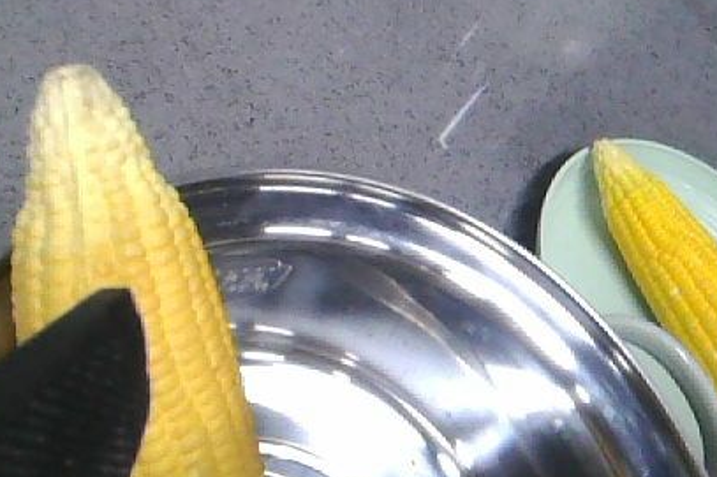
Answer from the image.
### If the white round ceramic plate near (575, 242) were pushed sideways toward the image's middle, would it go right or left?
Left

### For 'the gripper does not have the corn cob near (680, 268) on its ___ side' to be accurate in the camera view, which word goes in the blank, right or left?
Left

